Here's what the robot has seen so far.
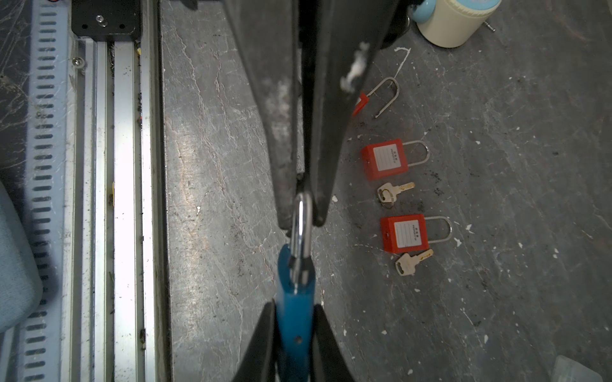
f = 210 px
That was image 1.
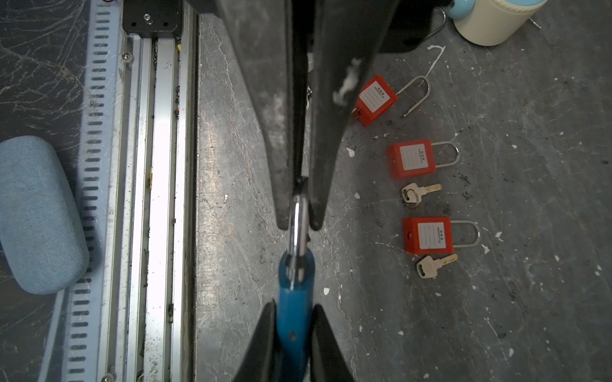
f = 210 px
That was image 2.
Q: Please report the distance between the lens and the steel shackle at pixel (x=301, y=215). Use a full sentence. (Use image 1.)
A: The image puts the steel shackle at pixel (x=301, y=215) at a depth of 7.2 centimetres.
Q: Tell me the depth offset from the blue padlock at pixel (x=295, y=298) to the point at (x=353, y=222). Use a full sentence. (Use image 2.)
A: The depth of the point at (x=353, y=222) exceeds that of the blue padlock at pixel (x=295, y=298) by 19.2 centimetres.
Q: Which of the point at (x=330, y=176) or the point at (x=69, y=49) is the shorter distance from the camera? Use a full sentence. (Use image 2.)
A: Of the point at (x=330, y=176) and the point at (x=69, y=49), the one in front from the camera's view is the point at (x=330, y=176).
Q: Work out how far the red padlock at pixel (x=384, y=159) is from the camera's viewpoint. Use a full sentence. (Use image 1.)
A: From the lens, the red padlock at pixel (x=384, y=159) is about 25.8 centimetres away.
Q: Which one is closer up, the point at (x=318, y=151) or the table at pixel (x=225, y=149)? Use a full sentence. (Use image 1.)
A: Between the point at (x=318, y=151) and the table at pixel (x=225, y=149), the one more in the foreground is the point at (x=318, y=151).
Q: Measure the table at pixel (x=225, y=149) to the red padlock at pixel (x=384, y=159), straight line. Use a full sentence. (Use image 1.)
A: From the table at pixel (x=225, y=149) to the red padlock at pixel (x=384, y=159) it is 19.1 centimetres.
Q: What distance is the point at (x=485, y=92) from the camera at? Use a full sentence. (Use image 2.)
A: Looking through the camera, the point at (x=485, y=92) is about 28.9 centimetres away.
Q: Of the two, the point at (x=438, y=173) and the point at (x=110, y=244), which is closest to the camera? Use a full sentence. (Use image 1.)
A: Of the point at (x=438, y=173) and the point at (x=110, y=244), nearest the camera position is the point at (x=110, y=244).
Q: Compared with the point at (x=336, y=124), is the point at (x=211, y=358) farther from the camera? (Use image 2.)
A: Yep
